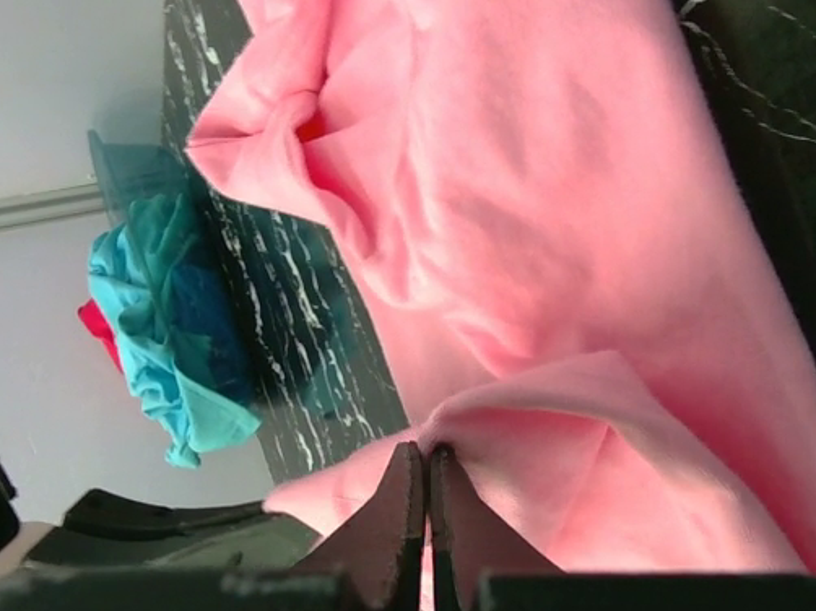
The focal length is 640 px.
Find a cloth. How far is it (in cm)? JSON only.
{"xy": [177, 355], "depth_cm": 61.7}
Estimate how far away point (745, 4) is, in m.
0.128
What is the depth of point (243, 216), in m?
0.539
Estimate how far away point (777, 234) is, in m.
0.137
